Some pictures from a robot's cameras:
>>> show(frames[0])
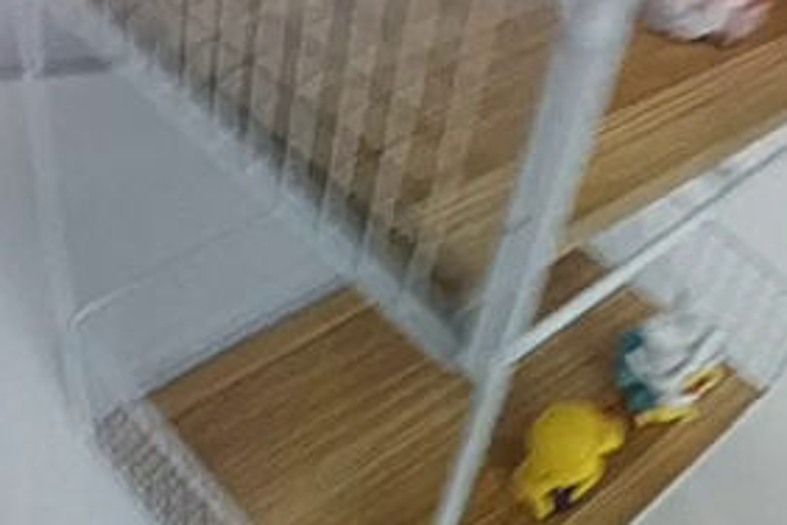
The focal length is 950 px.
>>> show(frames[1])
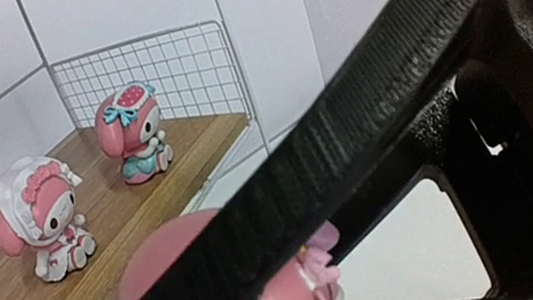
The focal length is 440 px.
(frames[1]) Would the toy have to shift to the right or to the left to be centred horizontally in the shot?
right

